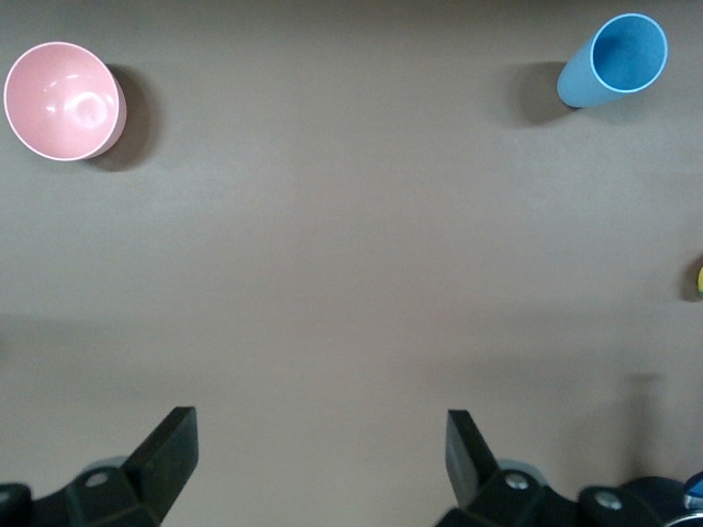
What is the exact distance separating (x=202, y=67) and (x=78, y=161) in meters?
0.208

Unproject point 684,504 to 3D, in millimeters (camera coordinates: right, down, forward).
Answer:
(403, 292, 516)

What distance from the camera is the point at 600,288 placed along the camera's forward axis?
1.838 ft

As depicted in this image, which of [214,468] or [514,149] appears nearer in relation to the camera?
[514,149]

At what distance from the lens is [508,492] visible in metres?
0.100

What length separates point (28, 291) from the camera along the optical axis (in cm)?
57.8

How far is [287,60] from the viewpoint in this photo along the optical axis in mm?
539

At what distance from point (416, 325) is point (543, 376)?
7.33 inches

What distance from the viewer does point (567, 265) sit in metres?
0.558

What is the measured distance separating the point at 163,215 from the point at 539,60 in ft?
1.727

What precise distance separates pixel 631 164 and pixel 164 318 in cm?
65.0

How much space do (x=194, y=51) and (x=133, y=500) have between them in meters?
0.571

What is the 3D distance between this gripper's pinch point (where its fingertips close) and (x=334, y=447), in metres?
0.470

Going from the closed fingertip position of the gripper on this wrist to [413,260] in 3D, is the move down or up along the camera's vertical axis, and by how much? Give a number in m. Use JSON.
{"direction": "up", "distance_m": 0.066}

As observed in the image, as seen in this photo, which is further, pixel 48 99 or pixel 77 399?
pixel 77 399

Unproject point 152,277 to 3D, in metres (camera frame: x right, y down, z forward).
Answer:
(-0.273, 0.016, 0.572)

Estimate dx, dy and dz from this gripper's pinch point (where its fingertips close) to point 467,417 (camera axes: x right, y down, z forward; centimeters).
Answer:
(4.8, -1.0, -2.4)

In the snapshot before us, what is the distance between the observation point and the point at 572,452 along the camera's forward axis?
585 millimetres

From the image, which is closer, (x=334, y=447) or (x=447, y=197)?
(x=447, y=197)

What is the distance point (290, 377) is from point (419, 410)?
0.597 ft

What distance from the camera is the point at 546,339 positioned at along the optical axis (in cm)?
56.9

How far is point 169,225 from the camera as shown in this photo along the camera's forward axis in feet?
1.852

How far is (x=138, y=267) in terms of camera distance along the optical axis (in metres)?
0.571

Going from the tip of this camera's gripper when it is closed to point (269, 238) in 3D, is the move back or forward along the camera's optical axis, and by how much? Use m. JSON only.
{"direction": "forward", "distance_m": 0.399}

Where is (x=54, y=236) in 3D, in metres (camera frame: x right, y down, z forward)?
(-0.406, -0.039, 0.570)
